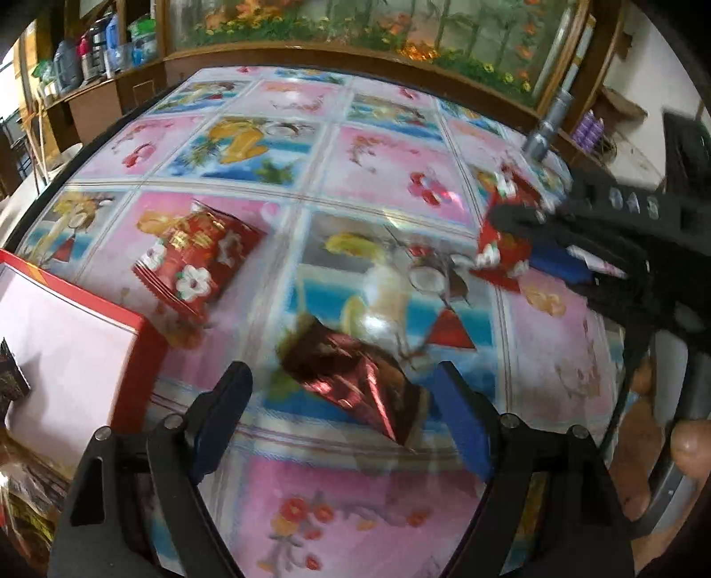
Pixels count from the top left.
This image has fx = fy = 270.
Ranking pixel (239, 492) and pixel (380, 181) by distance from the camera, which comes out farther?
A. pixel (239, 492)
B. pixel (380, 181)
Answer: B.
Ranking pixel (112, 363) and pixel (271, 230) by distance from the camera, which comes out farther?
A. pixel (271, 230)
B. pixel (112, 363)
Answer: A.
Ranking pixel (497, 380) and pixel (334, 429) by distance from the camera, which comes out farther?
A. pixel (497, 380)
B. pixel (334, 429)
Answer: A.
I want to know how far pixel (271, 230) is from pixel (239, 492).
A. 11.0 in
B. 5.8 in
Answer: B.
